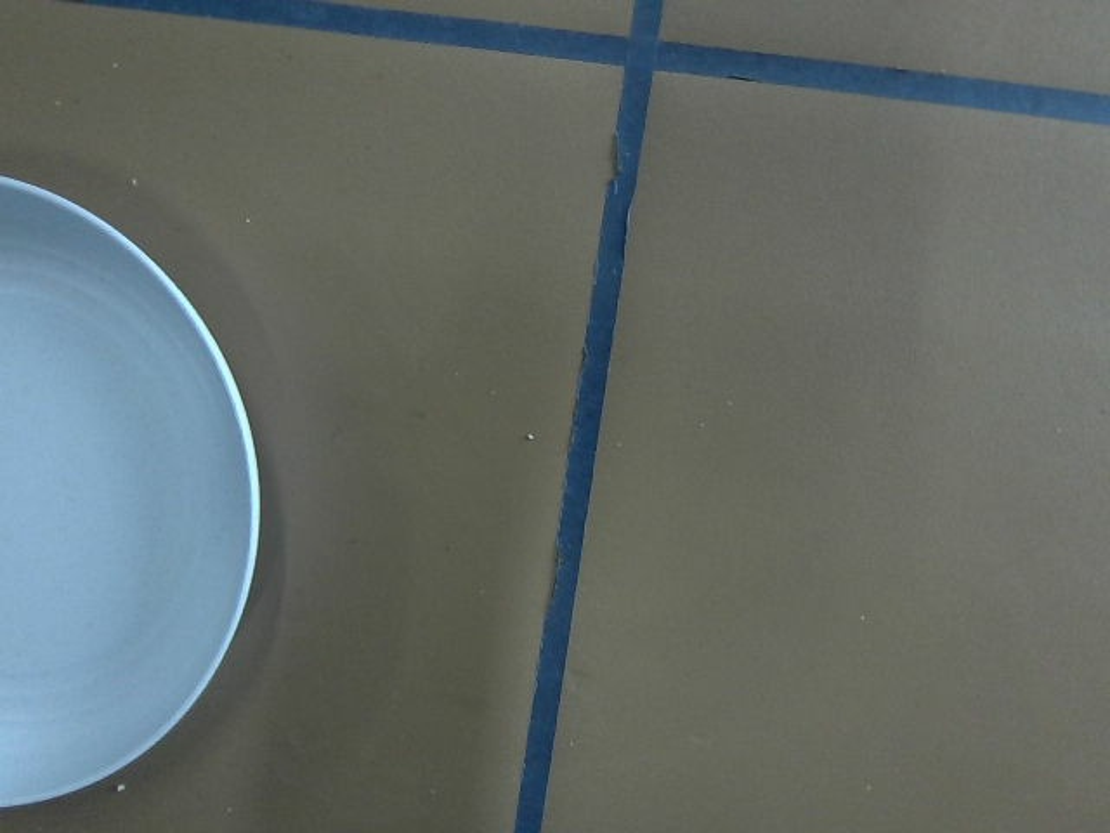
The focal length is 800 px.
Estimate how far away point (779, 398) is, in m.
0.289
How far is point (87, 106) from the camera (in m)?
0.296
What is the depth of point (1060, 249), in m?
0.280
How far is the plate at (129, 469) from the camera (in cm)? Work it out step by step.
True size ≈ 18.2 cm
Edges: (130, 243), (130, 760)
Size in pixels = 760 − 243 = 517 px
Distance = focal length × true size ÷ size in pixels = 800 × 18.2 ÷ 517 = 28.2 cm
